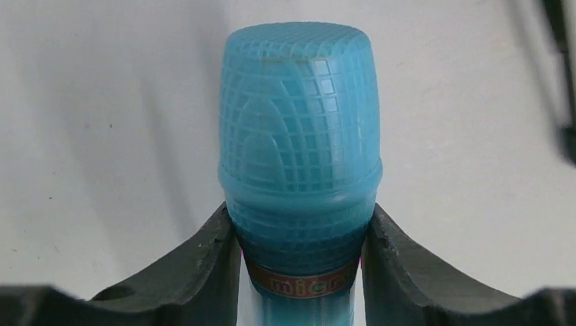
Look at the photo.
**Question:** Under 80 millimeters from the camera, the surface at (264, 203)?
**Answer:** nope

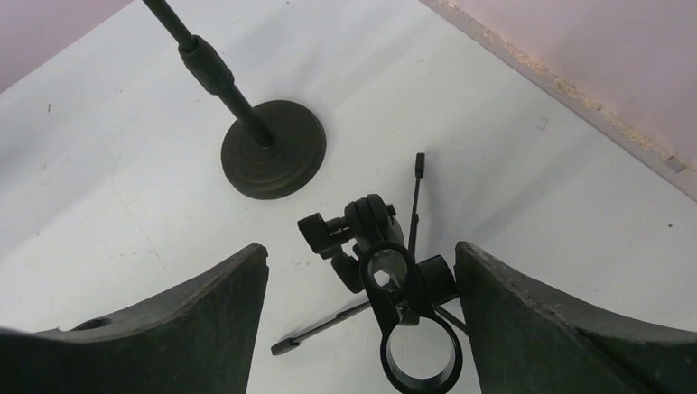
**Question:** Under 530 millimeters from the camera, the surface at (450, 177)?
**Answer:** yep

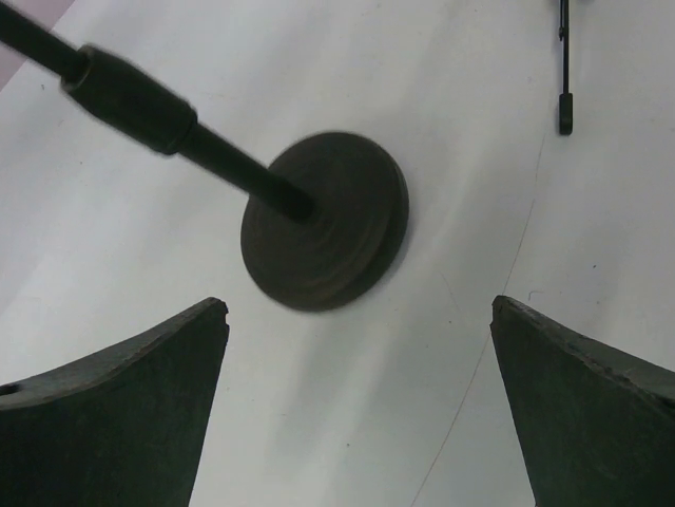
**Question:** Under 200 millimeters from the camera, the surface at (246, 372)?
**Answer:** nope

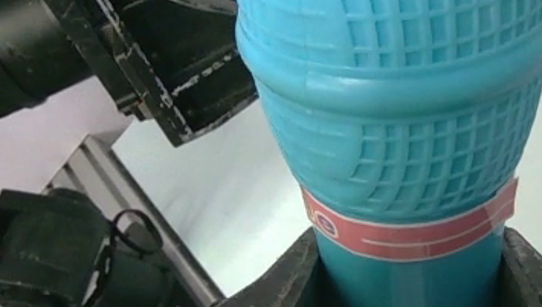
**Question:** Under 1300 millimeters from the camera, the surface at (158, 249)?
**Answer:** yep

